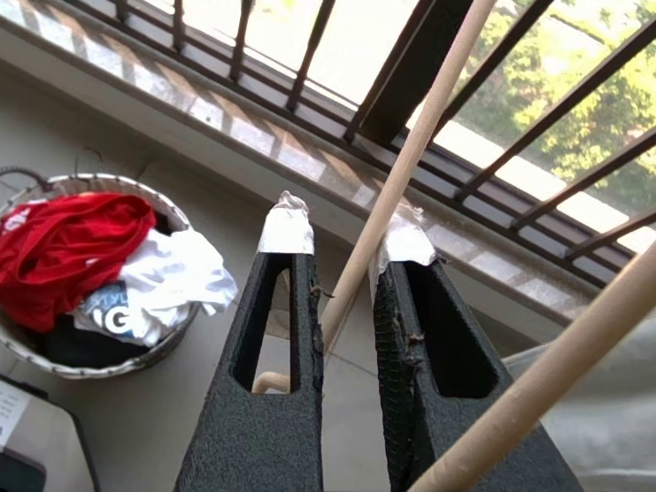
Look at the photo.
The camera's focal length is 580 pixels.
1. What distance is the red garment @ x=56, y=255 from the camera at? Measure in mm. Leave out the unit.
901
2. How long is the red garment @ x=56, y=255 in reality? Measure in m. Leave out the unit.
0.251
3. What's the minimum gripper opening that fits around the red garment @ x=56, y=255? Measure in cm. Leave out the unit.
17.7
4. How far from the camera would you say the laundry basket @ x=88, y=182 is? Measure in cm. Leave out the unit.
104.0
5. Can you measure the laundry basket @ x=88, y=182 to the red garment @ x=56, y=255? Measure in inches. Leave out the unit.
7.4
